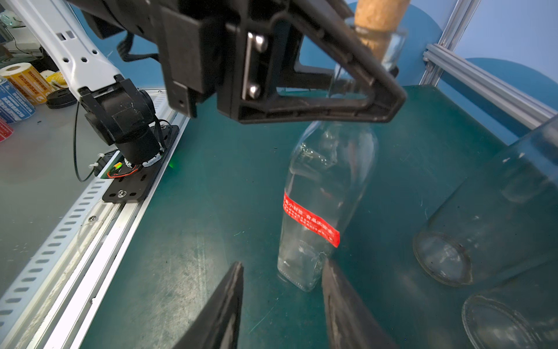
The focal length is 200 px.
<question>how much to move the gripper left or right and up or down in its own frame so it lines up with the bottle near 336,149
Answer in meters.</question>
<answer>0.033 m to the right, then 0.043 m up.</answer>
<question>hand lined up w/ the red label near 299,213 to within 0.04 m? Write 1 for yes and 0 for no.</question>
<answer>1</answer>
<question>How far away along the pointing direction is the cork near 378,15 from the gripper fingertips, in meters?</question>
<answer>0.036 m.</answer>
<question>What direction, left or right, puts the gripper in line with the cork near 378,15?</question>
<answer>Right.</answer>
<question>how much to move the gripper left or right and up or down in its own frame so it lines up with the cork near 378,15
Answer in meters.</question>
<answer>0.041 m to the right, then 0.103 m up.</answer>
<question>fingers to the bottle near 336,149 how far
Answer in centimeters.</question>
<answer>7.0 cm.</answer>
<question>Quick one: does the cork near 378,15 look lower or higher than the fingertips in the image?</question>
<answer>Higher.</answer>
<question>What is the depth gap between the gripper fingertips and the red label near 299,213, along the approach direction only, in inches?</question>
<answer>2.2 in.</answer>
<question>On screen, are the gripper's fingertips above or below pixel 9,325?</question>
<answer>Above.</answer>
